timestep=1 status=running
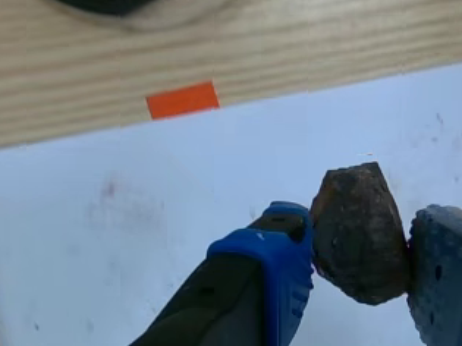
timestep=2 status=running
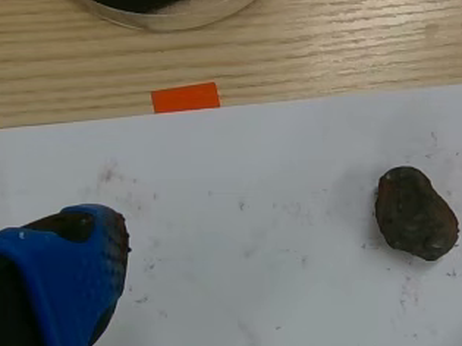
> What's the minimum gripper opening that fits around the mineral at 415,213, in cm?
around 2.8 centimeters
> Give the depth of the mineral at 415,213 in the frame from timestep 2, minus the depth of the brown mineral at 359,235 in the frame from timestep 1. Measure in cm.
2.1 centimeters
